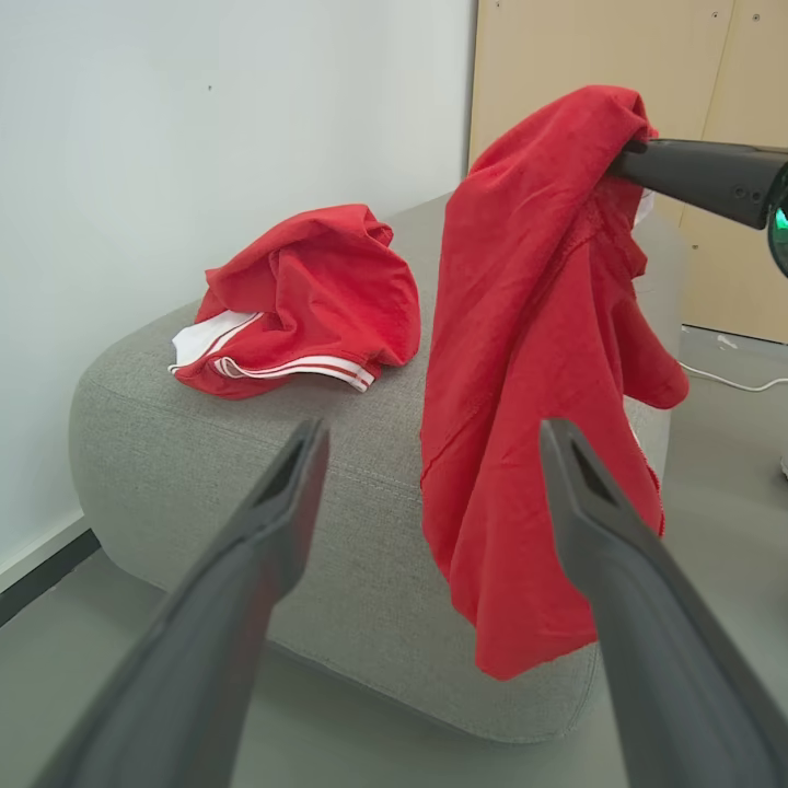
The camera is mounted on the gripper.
**Question:** I'm about to grab the red garment near (x=310, y=308). How wide is it? Round it.
**Answer:** It measures about 0.13 metres.

